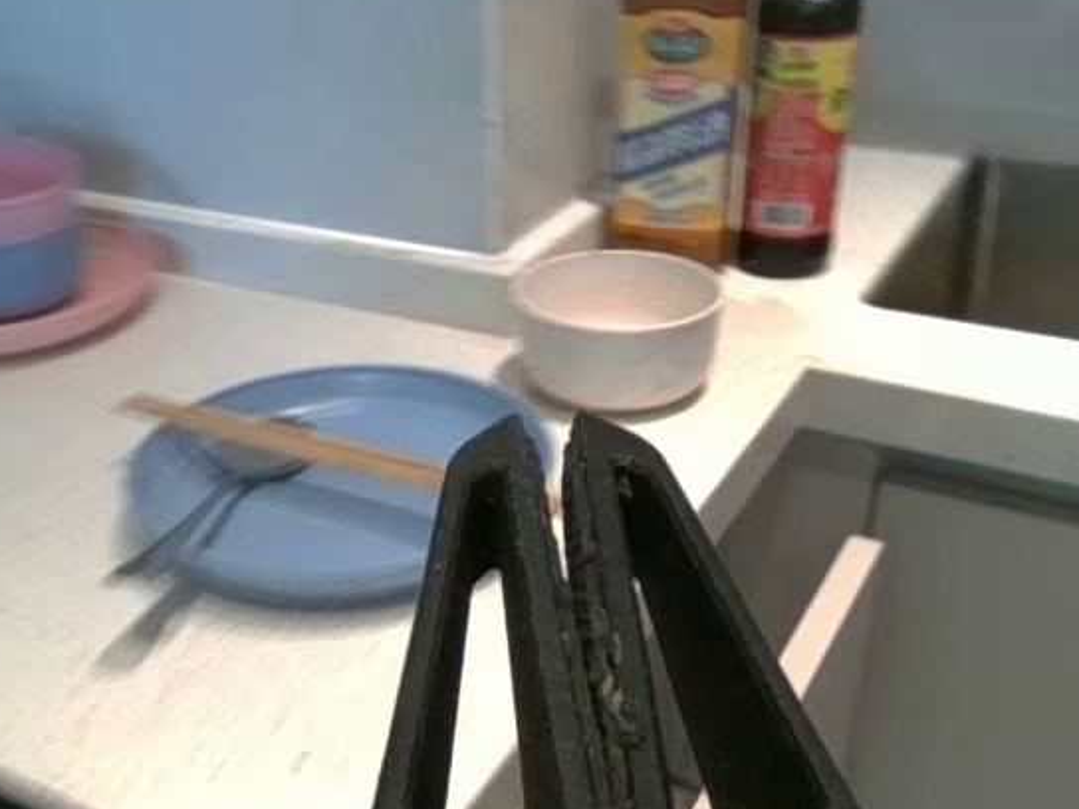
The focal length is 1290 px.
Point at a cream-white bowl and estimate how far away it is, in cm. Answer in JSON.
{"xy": [598, 365], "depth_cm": 64.5}
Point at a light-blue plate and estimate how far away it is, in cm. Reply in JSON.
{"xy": [316, 544], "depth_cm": 57.6}
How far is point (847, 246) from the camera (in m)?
0.881
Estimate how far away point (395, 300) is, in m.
0.790
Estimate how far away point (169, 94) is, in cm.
79.4
